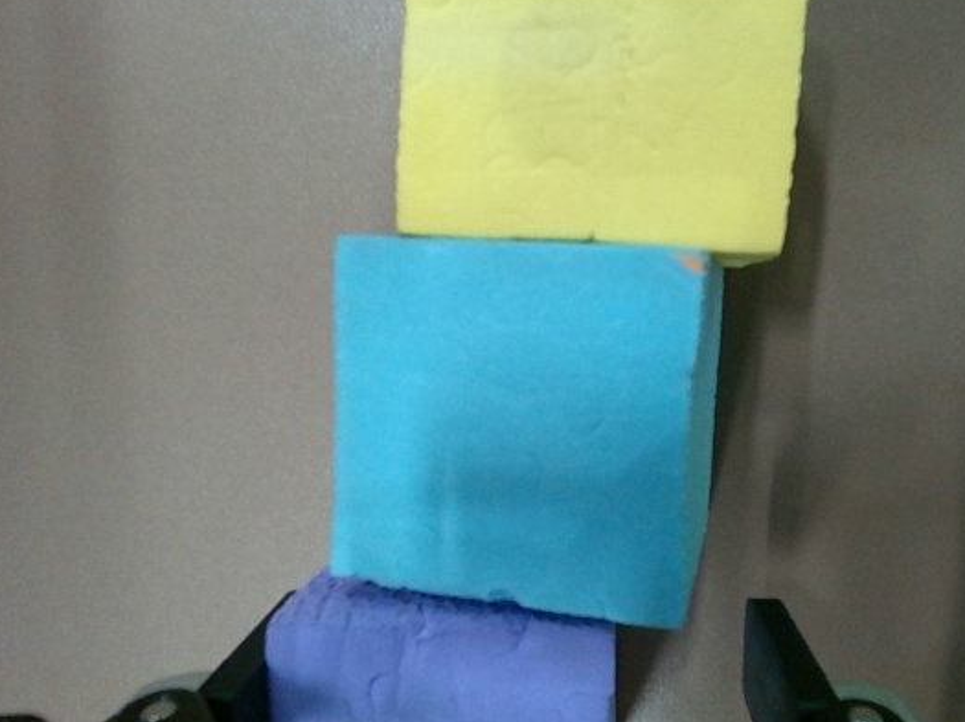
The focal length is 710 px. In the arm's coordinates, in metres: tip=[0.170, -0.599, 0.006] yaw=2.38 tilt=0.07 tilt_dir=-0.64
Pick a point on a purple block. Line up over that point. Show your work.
Purple block: at (410, 695)
Where the gripper would land: (536, 633)
Error right in the picture ~ -0.015 m
Error up in the picture ~ 0.011 m, after correcting for the viewing angle (in raw pixels, the point is below the landing spot)
Picture right, in the arm's axes = (cos(yaw), sin(yaw)) = (cos(2.38), sin(2.38)) = (-0.724, 0.690)
Picture up, in the arm's axes = (-sin(yaw), cos(yaw)) = (-0.690, -0.724)
Move = error right * picture right + error up * picture up = -0.015 * (-0.724, 0.690) + 0.011 * (-0.690, -0.724) = (0.003, -0.018) m
Goal = tip + move = (0.170, -0.599) + (0.003, -0.018) = (0.173, -0.617) m
Distance to move = sqrt(0.003**2 + (-0.018)**2) = 0.018 m
Lined up to begin with (within 0.02 m)? 0.018 < 0.02, so yes
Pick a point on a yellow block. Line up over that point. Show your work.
Yellow block: at (601, 63)
Where the gripper would land: (536, 633)
Error right in the picture ~ 0.018 m
Error up in the picture ~ 0.113 m
Picture right, in the arm's axes = (cos(yaw), sin(yaw)) = (cos(2.38), sin(2.38)) = (-0.724, 0.690)
Picture up, in the arm's axes = (-sin(yaw), cos(yaw)) = (-0.690, -0.724)
Move = error right * picture right + error up * picture up = 0.018 * (-0.724, 0.690) + 0.113 * (-0.690, -0.724) = (-0.091, -0.069) m
Goal = tip + move = (0.170, -0.599) + (-0.091, -0.069) = (0.079, -0.668) m
Distance to move = sqrt((-0.091)**2 + (-0.069)**2) = 0.114 m
Lined up to begin with (within 0.02 m)? 0.114 >= 0.02, so no
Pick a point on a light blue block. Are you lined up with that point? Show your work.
Light blue block: at (528, 383)
Where the gripper would land: (536, 633)
Error right in the picture ~ 0.006 m
Error up in the picture ~ 0.064 m
Picture right, in the arm's axes = (cos(yaw), sin(yaw)) = (cos(2.38), sin(2.38)) = (-0.724, 0.690)
Picture up, in the arm's axes = (-sin(yaw), cos(yaw)) = (-0.690, -0.724)
Move = error right * picture right + error up * picture up = 0.006 * (-0.724, 0.690) + 0.064 * (-0.690, -0.724) = (-0.049, -0.042) m
Goal = tip + move = (0.170, -0.599) + (-0.049, -0.042) = (0.121, -0.641) m
Distance to move = sqrt((-0.049)**2 + (-0.042)**2) = 0.065 m
Lined up (within 0.02 m)? 0.065 >= 0.02, so no
